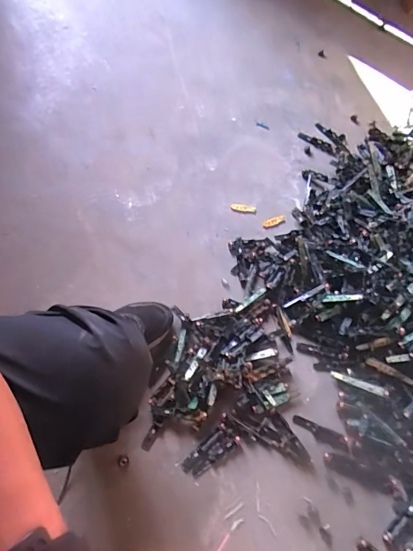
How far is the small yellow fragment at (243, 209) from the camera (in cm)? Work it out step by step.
Opposite edges: (230, 206), (256, 210)
True size ≈ 6.9 cm
Size in pixels = √((256 − 230)² + (210 − 206)²) = 26 px
Focal length ≈ 380 px
Distance from the camera = focal length × true size ÷ size in pixels = 380 × 6.9 ÷ 26 = 100.8 cm
